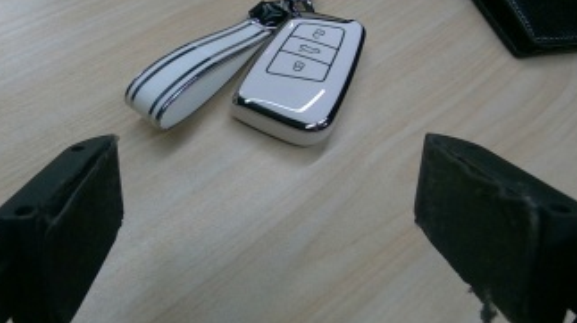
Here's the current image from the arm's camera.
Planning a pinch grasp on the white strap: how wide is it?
About 0.021m
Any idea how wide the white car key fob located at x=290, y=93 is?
About 0.038m
